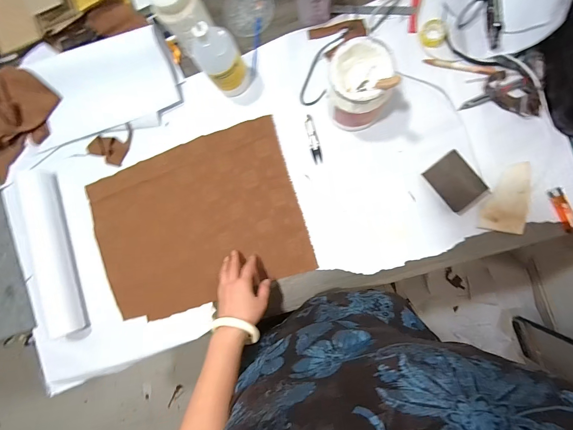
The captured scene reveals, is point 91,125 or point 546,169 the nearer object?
point 546,169

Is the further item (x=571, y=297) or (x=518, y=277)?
(x=518, y=277)

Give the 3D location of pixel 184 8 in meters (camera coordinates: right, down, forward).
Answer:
(-0.174, -0.352, 0.509)

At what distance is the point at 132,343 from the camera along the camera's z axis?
72.9cm

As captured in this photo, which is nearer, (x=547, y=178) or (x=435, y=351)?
(x=435, y=351)

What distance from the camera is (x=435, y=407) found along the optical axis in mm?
191

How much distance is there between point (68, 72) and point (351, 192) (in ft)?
2.254

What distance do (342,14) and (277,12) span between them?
13.9 cm

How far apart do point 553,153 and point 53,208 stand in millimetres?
1087

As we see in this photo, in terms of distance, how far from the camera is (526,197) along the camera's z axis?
0.593 metres

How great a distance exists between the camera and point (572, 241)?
984 mm

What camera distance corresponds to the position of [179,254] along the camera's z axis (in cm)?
67.3

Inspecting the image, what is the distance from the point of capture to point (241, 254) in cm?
64.8

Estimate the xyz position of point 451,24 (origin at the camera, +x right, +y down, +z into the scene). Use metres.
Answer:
(0.332, -0.384, 0.602)

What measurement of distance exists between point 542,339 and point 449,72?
1.171 meters

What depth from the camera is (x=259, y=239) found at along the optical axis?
65.7 cm

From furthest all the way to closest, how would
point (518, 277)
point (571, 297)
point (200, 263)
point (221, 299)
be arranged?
point (518, 277)
point (571, 297)
point (200, 263)
point (221, 299)

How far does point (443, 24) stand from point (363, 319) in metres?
0.604

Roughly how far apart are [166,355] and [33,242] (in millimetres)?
1111

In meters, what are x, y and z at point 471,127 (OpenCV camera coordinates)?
(0.375, -0.178, 0.603)

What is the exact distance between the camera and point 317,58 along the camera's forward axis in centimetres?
63.4

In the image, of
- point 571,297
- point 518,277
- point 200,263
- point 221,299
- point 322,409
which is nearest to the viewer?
point 322,409

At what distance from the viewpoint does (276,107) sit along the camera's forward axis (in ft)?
2.127
